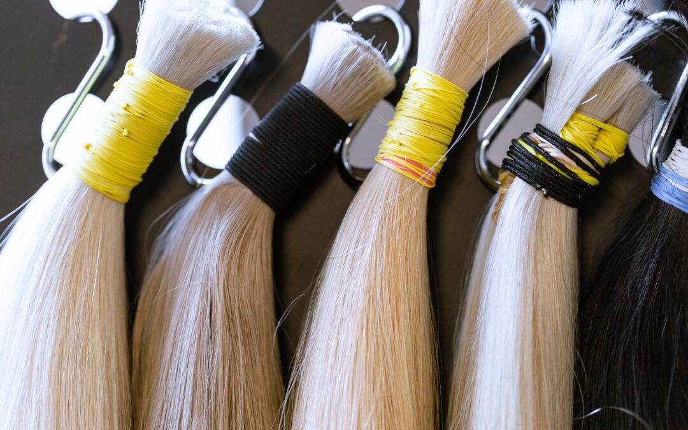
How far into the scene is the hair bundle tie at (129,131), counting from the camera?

11.8in

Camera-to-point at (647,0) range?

12.9in

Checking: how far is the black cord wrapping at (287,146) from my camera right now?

12.2in

